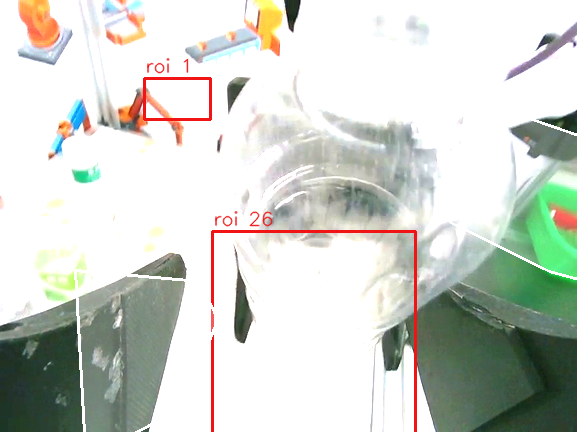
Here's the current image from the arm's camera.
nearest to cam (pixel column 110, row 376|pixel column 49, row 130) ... pixel column 110, row 376
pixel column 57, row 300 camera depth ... 509 mm
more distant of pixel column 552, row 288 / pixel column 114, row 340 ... pixel column 552, row 288
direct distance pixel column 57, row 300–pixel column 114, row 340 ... 516 mm
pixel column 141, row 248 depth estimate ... 631 mm
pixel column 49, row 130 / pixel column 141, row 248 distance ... 376 mm
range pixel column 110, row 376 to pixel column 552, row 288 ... 897 mm
